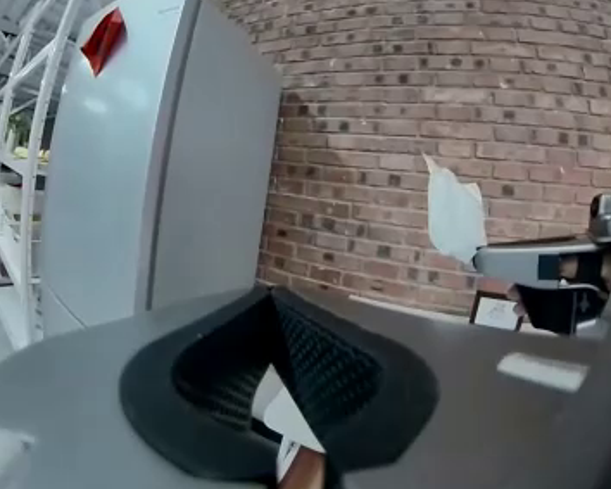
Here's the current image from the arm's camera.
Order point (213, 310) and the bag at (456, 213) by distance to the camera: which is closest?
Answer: point (213, 310)
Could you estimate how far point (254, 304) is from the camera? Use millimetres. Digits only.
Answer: 103
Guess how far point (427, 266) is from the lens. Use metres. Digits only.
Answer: 0.855
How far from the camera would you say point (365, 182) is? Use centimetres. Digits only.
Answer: 87.2
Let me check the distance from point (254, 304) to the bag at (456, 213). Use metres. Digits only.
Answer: 0.203
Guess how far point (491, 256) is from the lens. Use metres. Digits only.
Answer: 0.205
